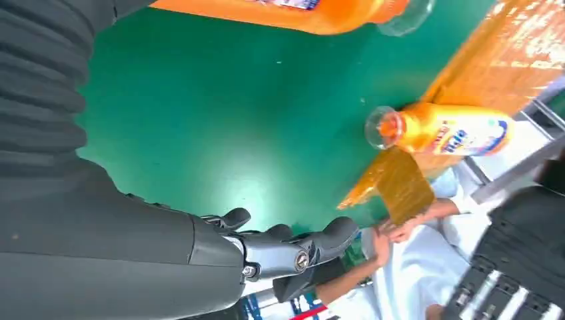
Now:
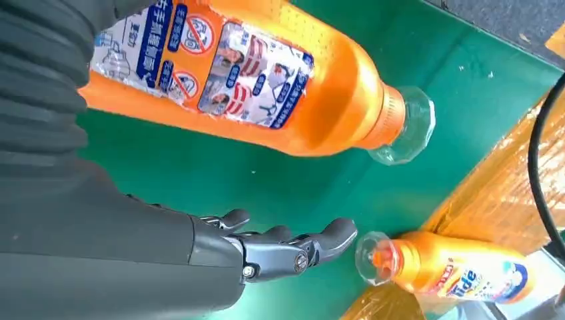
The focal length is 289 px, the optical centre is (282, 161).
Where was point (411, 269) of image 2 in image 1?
[412, 133]
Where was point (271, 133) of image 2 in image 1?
[306, 18]
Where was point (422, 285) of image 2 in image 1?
[421, 145]
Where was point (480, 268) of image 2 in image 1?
[469, 127]
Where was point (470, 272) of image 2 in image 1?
[461, 130]
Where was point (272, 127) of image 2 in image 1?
[307, 9]
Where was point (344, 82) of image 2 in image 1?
out of view
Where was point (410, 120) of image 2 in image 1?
out of view
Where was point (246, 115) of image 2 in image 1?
[288, 3]
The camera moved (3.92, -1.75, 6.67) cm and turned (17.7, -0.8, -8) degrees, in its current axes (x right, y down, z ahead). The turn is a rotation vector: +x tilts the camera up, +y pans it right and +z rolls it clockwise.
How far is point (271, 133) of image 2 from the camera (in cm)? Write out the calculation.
In image 1: (306, 18)
Lens distortion: small
Without the rotation = (306, 18) rotated by (-17.7, 0.8, 8) degrees = (320, 121)
Disparity in x = 320 - 271 = 49 px
Pixels from centre = 320 - 282 = 38 px
Depth = (focal length * move right - pixels from centre * move ahead) / disparity = (289 * 3.92 - 38 * 6.67) / 49 = (1132.88 - 253.46) / 49 = 879.42 / 49 = 17.9 cm
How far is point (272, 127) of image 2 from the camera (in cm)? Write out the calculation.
In image 1: (307, 9)
Lens distortion: small
Without the rotation = (307, 9) rotated by (-17.7, 0.8, 8) degrees = (321, 114)
Disparity in x = 321 - 272 = 49 px
Pixels from centre = 321 - 282 = 39 px
Depth = (focal length * move right - pixels from centre * move ahead) / disparity = (289 * 3.92 - 39 * 6.67) / 49 = (1132.88 - 260.13) / 49 = 872.75 / 49 = 17.8 cm
